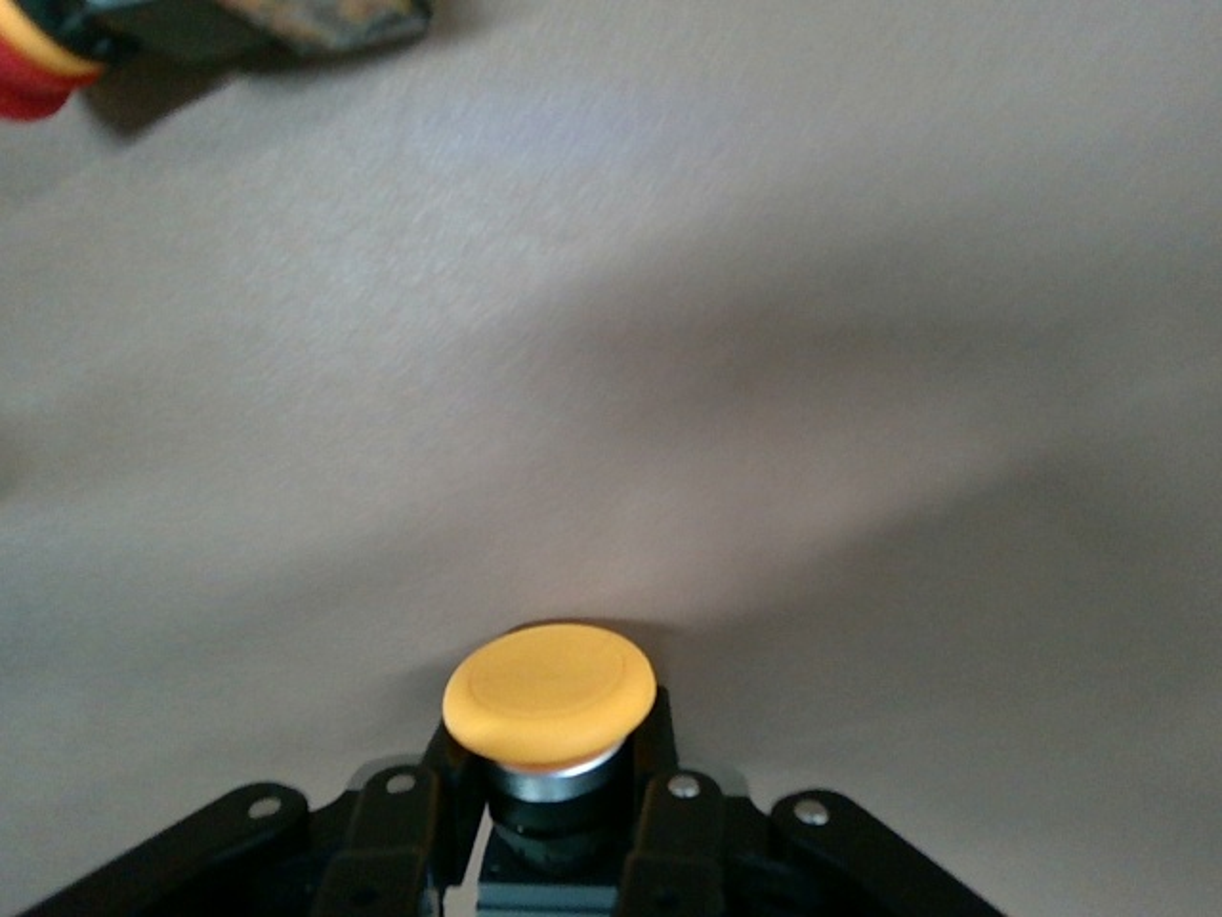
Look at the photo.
Operator: Give your best guess for how wide the yellow-orange cap @ (548, 696) is.
Robot: 3.8 cm
